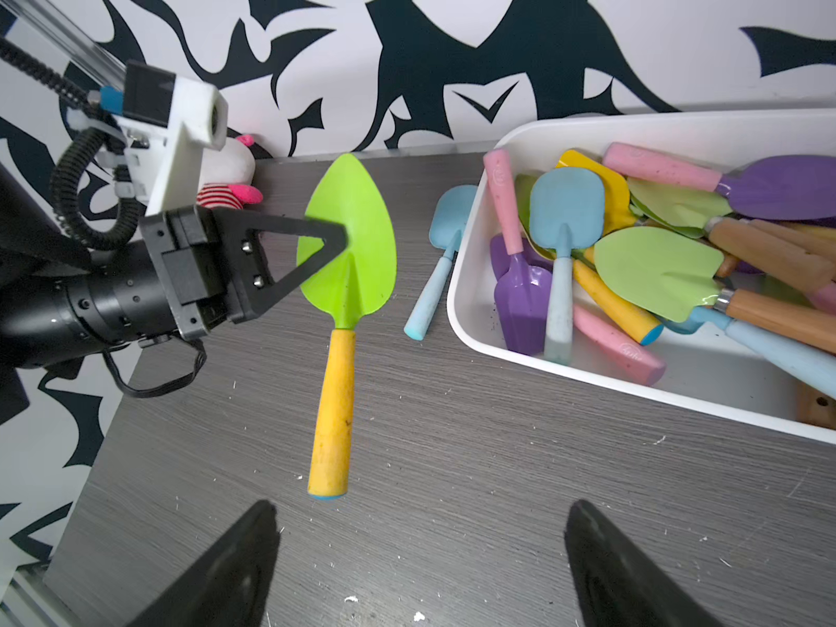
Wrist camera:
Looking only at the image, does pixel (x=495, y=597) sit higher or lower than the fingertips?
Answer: lower
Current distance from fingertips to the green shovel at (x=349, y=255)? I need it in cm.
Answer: 18.3 cm
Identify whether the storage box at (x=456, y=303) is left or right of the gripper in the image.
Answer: right
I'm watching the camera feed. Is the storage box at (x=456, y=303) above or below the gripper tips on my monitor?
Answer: above
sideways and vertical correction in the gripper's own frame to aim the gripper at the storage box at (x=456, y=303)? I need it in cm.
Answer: 2.6 cm right, 5.8 cm down
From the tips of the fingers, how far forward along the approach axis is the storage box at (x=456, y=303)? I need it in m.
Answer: 0.255 m
